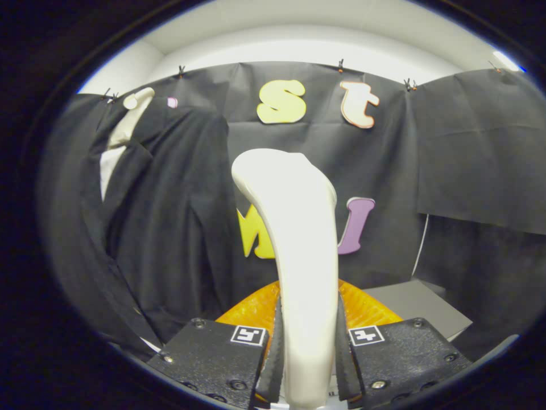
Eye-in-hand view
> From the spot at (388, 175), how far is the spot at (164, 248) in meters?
0.84 meters
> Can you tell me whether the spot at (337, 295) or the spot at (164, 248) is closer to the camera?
the spot at (337, 295)
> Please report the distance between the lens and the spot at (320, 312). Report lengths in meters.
0.09 meters
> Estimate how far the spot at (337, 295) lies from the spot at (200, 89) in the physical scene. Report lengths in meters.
0.95 meters
